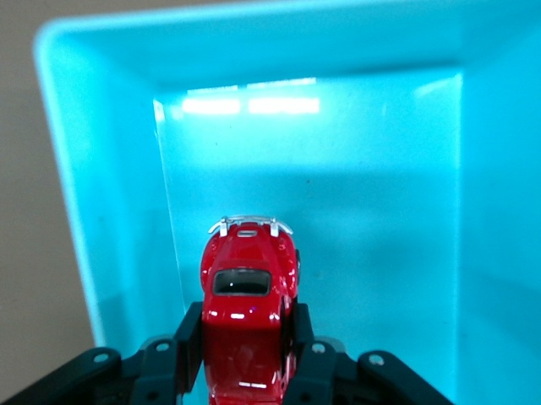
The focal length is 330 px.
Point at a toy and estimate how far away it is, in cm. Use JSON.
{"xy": [250, 263], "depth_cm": 14.0}
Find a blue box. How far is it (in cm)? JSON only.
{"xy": [376, 124], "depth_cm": 23.1}
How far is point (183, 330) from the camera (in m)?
0.131
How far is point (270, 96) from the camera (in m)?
0.229
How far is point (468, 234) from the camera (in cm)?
23.4
